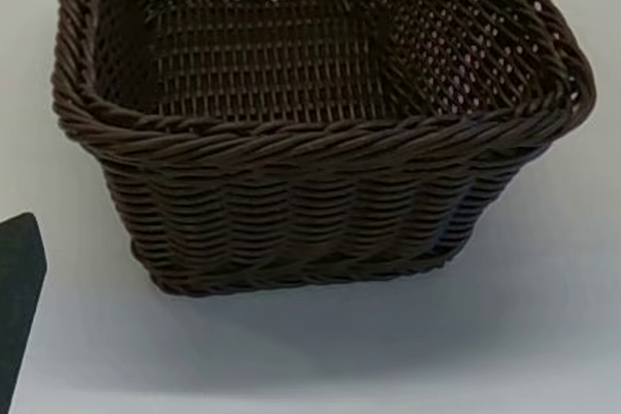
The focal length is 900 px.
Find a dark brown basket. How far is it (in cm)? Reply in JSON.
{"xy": [320, 67], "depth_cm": 50.1}
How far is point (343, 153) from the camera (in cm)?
30.7
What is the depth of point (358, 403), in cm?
33.3
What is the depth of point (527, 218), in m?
0.416
